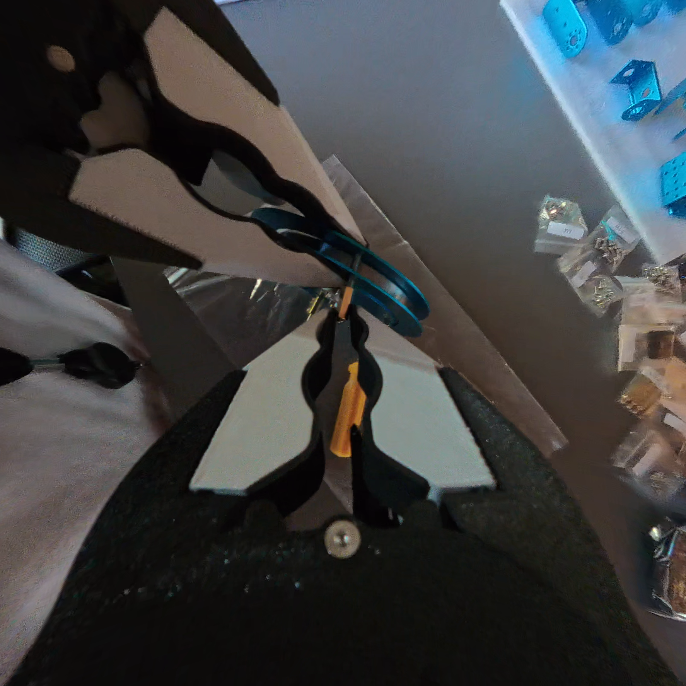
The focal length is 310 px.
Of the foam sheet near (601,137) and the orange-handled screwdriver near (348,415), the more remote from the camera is the foam sheet.
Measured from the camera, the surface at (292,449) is 7.1 cm away.
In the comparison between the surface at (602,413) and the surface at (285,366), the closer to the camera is the surface at (285,366).
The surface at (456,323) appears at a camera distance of 26.3 cm.
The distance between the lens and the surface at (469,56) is 30.2 cm.
